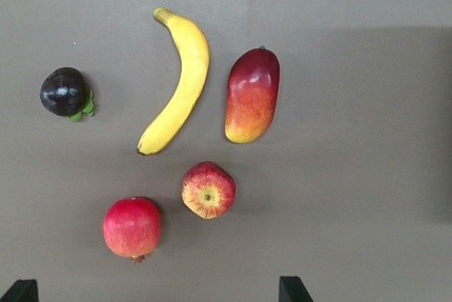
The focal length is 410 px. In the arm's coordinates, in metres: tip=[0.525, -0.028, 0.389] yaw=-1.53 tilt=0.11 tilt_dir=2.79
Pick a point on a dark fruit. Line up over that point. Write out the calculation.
Dark fruit: pixel (65, 94)
Spot straight below the gripper: (192, 123)
Offset right in the picture ≈ -0.153 m
Offset up in the picture ≈ 0.046 m
Picture right, in the arm's axes = (cos(yaw), sin(yaw)) = (cos(-1.53), sin(-1.53)) = (0.041, -0.999)
Picture up, in the arm's axes = (-sin(yaw), cos(yaw)) = (0.999, 0.041)
Move = offset right × picture right + offset up × picture up = -0.153 × (0.041, -0.999) + 0.046 × (0.999, 0.041) = (0.040, 0.155) m
New position = tip + move = (0.525, -0.028) + (0.040, 0.155) = (0.565, 0.127) m
Length of the move = √(0.040² + 0.155²) = 0.160 m
Already lined up (within 0.02 m)? 0.160 ≥ 0.02, so no
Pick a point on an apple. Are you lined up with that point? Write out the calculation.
Apple: pixel (208, 188)
Spot straight below the gripper: (192, 123)
Offset right in the picture ≈ 0.021 m
Offset up in the picture ≈ -0.073 m
Picture right, in the arm's axes = (cos(yaw), sin(yaw)) = (cos(-1.53), sin(-1.53)) = (0.041, -0.999)
Picture up, in the arm's axes = (-sin(yaw), cos(yaw)) = (0.999, 0.041)
Move = offset right × picture right + offset up × picture up = 0.021 × (0.041, -0.999) + (-0.073) × (0.999, 0.041) = (-0.072, -0.024) m
New position = tip + move = (0.525, -0.028) + (-0.072, -0.024) = (0.453, -0.052) m
Length of the move = √((-0.072)² + (-0.024)²) = 0.076 m
Lined up (within 0.02 m)? 0.076 ≥ 0.02, so no
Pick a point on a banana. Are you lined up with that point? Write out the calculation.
Banana: pixel (189, 39)
Spot straight below the gripper: (192, 123)
Offset right in the picture ≈ -0.001 m
Offset up in the picture ≈ 0.110 m
Picture right, in the arm's axes = (cos(yaw), sin(yaw)) = (cos(-1.53), sin(-1.53)) = (0.041, -0.999)
Picture up, in the arm's axes = (-sin(yaw), cos(yaw)) = (0.999, 0.041)
Move = offset right × picture right + offset up × picture up = -0.001 × (0.041, -0.999) + 0.110 × (0.999, 0.041) = (0.110, 0.006) m
New position = tip + move = (0.525, -0.028) + (0.110, 0.006) = (0.635, -0.022) m
Length of the move = √(0.110² + 0.006²) = 0.110 m
Lined up (within 0.02 m)? 0.110 ≥ 0.02, so no
